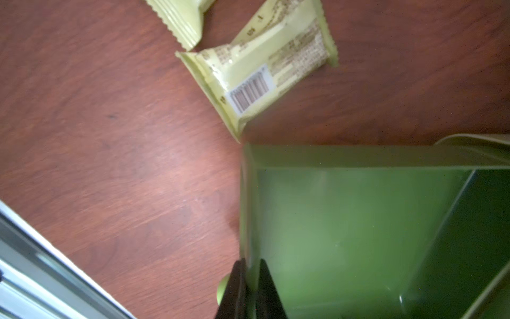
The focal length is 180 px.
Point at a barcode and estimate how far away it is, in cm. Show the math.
Pixel: (254, 88)
Edge pixels: (232, 105), (270, 75)
Apparent span = sqrt((270 - 232)**2 + (105 - 75)**2) = 48 px
Real span ~ 2.8 cm
Depth = focal length * real span / apparent span = 180 * 2.8 / 48 = 10.5 cm
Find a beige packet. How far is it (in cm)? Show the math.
Pixel: (245, 72)
Edge pixels: (207, 97), (324, 15)
Apparent span = sqrt((324 - 207)**2 + (97 - 15)**2) = 143 px
Real span ~ 7.9 cm
Depth = focal length * real span / apparent span = 180 * 7.9 / 143 = 9.9 cm
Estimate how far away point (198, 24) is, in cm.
9.4
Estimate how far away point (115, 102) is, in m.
0.113
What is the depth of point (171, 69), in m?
0.110
